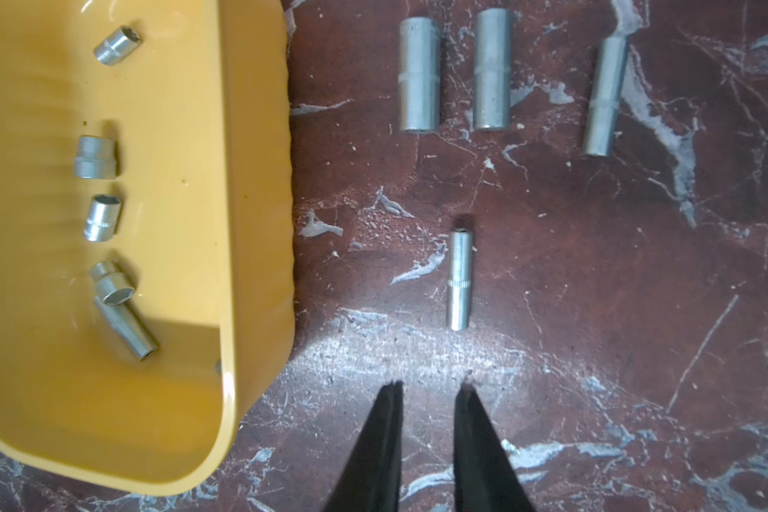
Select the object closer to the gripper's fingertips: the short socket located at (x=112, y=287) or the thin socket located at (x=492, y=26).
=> thin socket
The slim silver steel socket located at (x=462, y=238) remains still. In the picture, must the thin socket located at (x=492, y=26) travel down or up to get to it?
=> down
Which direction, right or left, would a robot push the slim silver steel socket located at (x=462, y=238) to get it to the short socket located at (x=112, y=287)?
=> left
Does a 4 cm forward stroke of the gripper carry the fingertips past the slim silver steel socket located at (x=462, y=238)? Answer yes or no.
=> no
